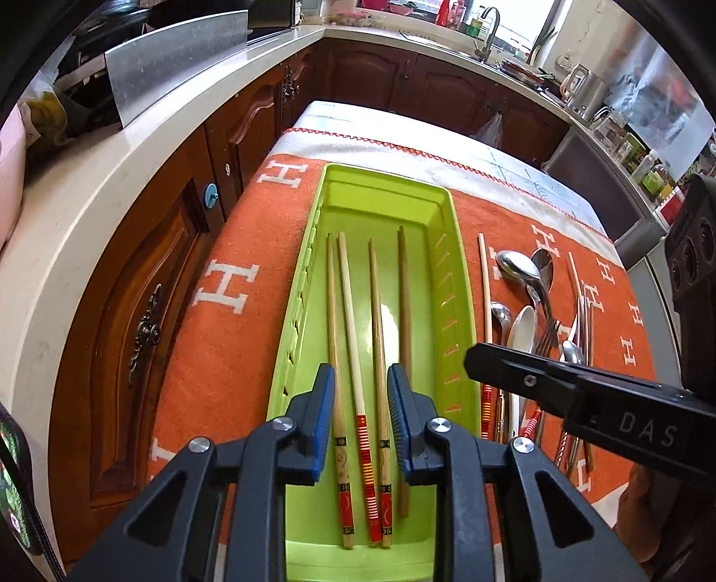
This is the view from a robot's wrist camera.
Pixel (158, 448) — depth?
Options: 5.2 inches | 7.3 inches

5.2 inches

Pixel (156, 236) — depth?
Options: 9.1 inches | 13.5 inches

9.1 inches

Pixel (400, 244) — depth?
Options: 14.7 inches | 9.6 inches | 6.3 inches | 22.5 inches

9.6 inches

